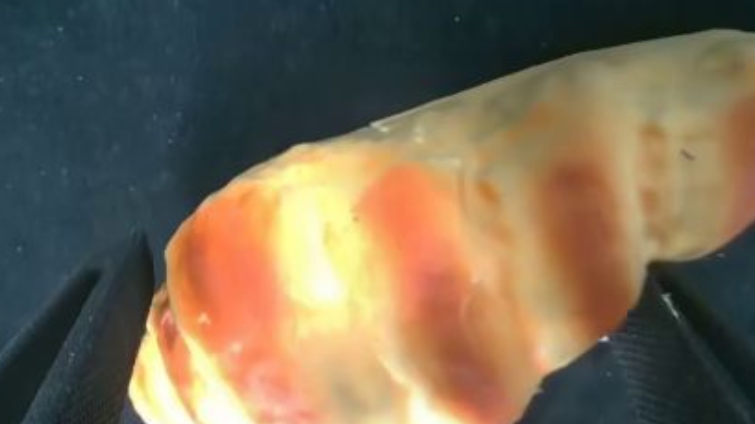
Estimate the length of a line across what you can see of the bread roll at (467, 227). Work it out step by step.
True size ≈ 4.8 cm
Edge pixels: (377, 123), (577, 356)
Apparent size = √((577 − 377)² + (356 − 123)²) = 307 px
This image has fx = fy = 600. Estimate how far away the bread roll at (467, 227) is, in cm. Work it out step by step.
Distance from the camera = focal length × true size ÷ apparent size = 600 × 4.8 ÷ 307 = 9.4 cm
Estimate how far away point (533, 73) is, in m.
0.095
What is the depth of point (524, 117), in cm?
8.8
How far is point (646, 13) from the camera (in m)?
0.094
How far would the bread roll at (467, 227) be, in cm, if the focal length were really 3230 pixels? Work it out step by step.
Distance from the camera = focal length × true size ÷ apparent size = 3230 × 4.8 ÷ 307 = 50.5 cm
